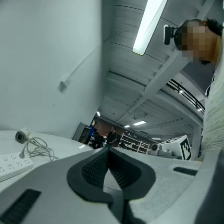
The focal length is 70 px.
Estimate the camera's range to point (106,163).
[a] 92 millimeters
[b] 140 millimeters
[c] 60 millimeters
a
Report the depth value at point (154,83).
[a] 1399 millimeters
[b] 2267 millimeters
a
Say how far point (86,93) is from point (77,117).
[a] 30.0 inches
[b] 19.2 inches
b
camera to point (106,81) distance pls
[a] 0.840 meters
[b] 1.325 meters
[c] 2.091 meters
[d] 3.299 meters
c
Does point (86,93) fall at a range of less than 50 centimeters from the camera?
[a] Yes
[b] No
b
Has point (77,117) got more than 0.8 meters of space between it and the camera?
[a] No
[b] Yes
b
